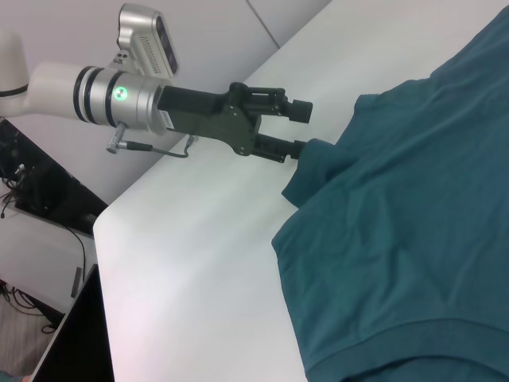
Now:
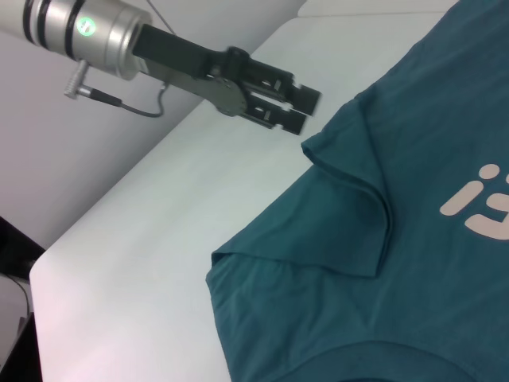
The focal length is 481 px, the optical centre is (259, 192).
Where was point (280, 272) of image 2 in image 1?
[349, 241]
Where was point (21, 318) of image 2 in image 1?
[78, 268]
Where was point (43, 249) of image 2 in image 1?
[106, 204]
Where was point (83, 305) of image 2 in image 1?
[147, 260]
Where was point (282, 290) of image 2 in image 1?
[352, 259]
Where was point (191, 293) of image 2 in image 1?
[255, 255]
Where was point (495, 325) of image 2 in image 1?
out of view
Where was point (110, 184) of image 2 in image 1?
[171, 143]
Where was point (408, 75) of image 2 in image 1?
[498, 39]
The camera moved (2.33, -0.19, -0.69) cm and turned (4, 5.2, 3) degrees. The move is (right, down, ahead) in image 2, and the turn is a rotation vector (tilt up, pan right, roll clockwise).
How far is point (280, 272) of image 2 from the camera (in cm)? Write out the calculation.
In image 1: (349, 241)
Lens distortion: small
With the camera's turn undone = (349, 241) rotated by (-4, -5.2, -3) degrees = (308, 271)
Parallax in x = 308 - 280 = 28 px
Pixels from centre = 308 - 259 = 49 px
Depth = (focal length · move right - pixels from centre · move ahead) / parallax = (481 · 2.33 - 49 · (-0.69)) / 28 = (1120.73 - (-33.81)) / 28 = 1154.54 / 28 = 41.2 cm
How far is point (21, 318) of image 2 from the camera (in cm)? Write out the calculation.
In image 1: (78, 268)
Lens distortion: small
With the camera's turn undone = (78, 268) rotated by (-4, -5.2, -3) degrees = (29, 318)
Parallax in x = 29 - 21 = 8 px, too small to triangulate
Depth ≈ 159.1 cm
